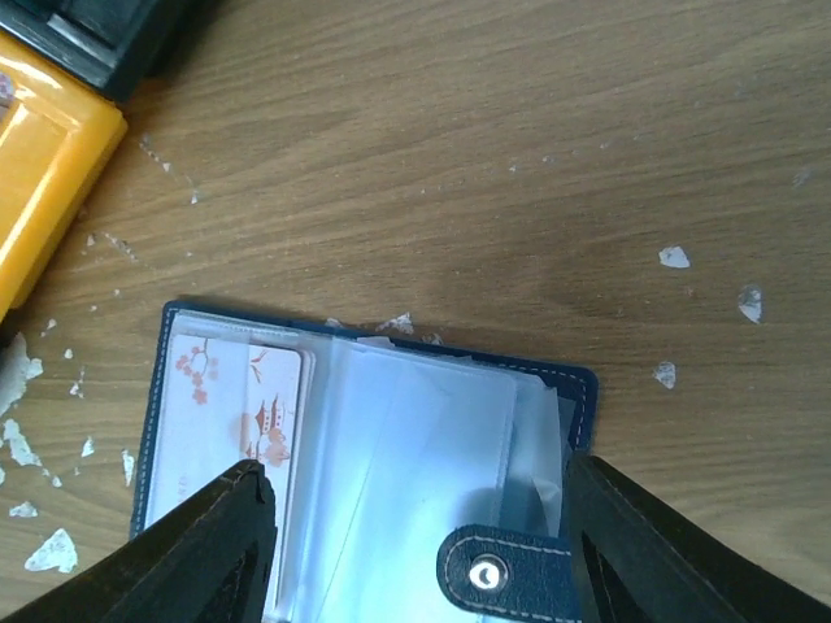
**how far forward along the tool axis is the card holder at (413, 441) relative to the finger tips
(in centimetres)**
4.3 centimetres

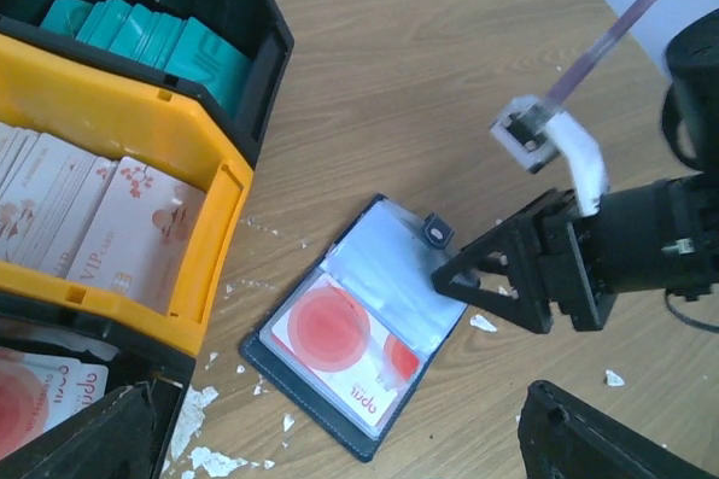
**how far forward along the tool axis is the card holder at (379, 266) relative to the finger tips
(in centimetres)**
21.3 centimetres

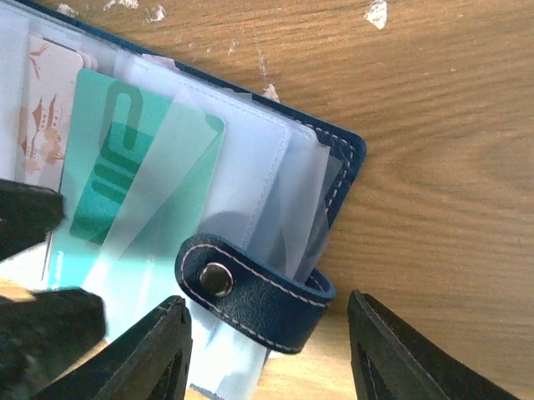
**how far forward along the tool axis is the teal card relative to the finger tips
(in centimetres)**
2.1 centimetres

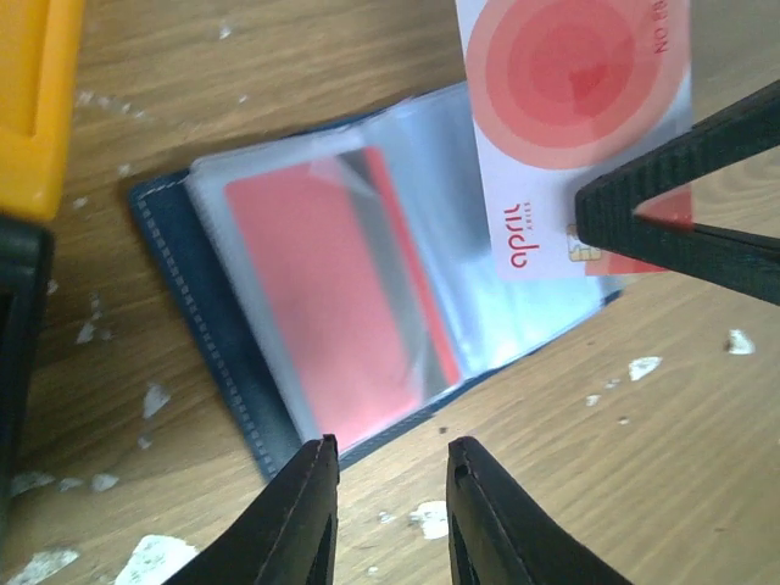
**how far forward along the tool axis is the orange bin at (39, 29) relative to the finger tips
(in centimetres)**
4.5 centimetres

